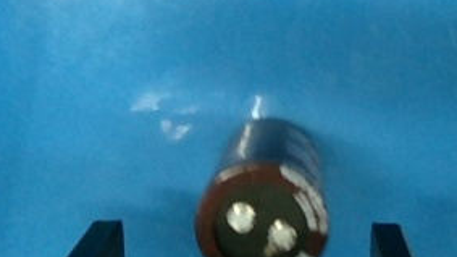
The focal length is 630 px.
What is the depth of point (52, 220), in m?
0.19
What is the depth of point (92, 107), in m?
0.19
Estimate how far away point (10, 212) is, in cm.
19.1
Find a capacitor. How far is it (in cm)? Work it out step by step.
Pixel: (267, 201)
Edges: (211, 176), (328, 234)
Size in pixels = √((328 - 211)² + (234 - 176)²) = 131 px
Physical size ≈ 3.0 cm
Depth = focal length · physical size / size in pixels = 630 · 3.0 / 131 = 14.4 cm
